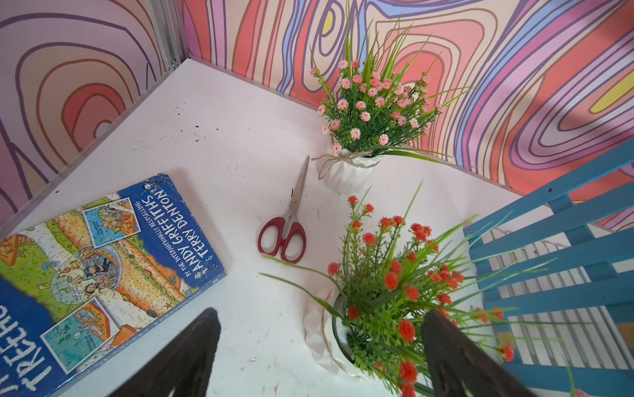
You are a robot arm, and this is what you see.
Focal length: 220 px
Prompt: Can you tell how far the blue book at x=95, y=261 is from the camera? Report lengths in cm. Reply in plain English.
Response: It's about 21.1 cm away.

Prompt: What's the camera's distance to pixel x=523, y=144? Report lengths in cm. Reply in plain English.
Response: It's about 46.1 cm away.

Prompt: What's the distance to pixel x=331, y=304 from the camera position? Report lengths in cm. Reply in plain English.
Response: It's roughly 20.3 cm from the lens.

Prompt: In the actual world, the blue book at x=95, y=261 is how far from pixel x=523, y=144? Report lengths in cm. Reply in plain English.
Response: Roughly 70.6 cm.

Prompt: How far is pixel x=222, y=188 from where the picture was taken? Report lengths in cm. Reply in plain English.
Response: Close to 31.3 cm.

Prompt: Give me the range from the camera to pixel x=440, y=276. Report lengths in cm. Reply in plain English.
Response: It's roughly 16.1 cm from the lens.

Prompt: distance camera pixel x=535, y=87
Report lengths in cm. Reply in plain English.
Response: Maybe 38.0 cm.

